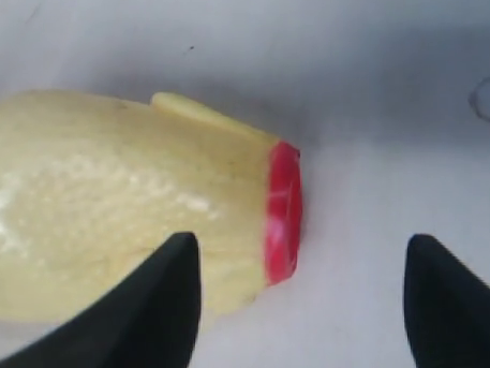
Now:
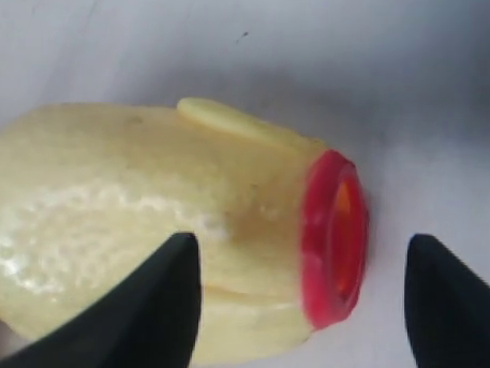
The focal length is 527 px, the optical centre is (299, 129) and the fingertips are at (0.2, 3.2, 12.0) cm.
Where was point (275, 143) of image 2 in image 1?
[240, 131]
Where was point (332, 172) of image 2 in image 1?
[288, 157]
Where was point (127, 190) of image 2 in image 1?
[124, 162]
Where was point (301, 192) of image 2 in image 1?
[266, 170]
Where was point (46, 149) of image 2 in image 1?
[46, 124]
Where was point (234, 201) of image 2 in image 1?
[214, 174]
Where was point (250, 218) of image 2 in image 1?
[227, 187]
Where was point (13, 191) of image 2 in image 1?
[15, 158]
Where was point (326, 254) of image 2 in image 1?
[286, 222]
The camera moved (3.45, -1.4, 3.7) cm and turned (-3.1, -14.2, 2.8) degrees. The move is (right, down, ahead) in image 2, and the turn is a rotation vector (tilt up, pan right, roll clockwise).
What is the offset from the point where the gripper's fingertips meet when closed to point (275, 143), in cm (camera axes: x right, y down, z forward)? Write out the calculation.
In image 1: (240, 131)
Lens distortion: small
Without the rotation = (240, 131) rotated by (3.1, 14.2, -2.8) degrees = (371, 102)
Shift in x = 371 - 275 = 96 px
Pixels from centre = 371 - 299 = 72 px
Depth = (focal length × move right - pixels from centre × move ahead) / shift = (527 × 3.45 - 72 × 3.7) / 96 = (1818.15 - 266.4) / 96 = 1551.75 / 96 = 16.2 cm
Right of the camera = (x - centre x) × depth / focal length = (275 - 299) × 16.2 / 527 = -0.7 cm
Down from the camera = (y - centre y) × depth / focal length = (143 - 129) × 16.2 / 527 = 0.4 cm
Offset = (right, down, depth) - fingertips = (-0.7, 0.4, 16.2) - (0.2, 3.2, 12.0) = (-0.9, -2.8, 4.2) cm
Between the fingers? no
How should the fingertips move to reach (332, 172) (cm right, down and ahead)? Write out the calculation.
In image 1: (288, 157)
Lens distortion: small
Without the rotation = (288, 157) rotated by (3.1, 14.2, -2.8) degrees = (421, 126)
Shift in x = 421 - 332 = 89 px
Pixels from centre = 421 - 299 = 122 px
Depth = (focal length × move right - pixels from centre × move ahead) / shift = (527 × 3.45 - 122 × 3.7) / 89 = (1818.15 - 451.4) / 89 = 1366.75 / 89 = 15.4 cm
Right of the camera = (x - centre x) × depth / focal length = (332 - 299) × 15.4 / 527 = 1.0 cm
Down from the camera = (y - centre y) × depth / focal length = (172 - 129) × 15.4 / 527 = 1.3 cm
Offset = (right, down, depth) - fingertips = (1.0, 1.3, 15.4) - (0.2, 3.2, 12.0) = (0.8, -1.9, 3.4) cm
Between the fingers? no
